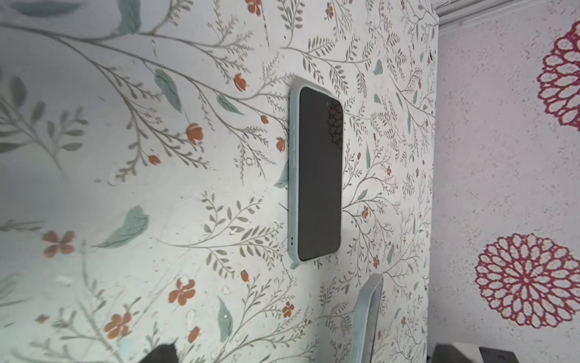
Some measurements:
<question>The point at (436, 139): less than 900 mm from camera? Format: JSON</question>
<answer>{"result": true}</answer>
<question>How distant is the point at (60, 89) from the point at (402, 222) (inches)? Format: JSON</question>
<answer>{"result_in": 17.3}</answer>
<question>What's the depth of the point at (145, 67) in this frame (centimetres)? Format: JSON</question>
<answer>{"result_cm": 16.3}</answer>
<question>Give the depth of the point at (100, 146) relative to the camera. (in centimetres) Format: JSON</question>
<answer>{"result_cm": 14.6}</answer>
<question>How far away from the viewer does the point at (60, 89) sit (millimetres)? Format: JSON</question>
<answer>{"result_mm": 136}</answer>
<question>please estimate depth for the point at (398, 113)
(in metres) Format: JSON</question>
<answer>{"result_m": 0.431}</answer>
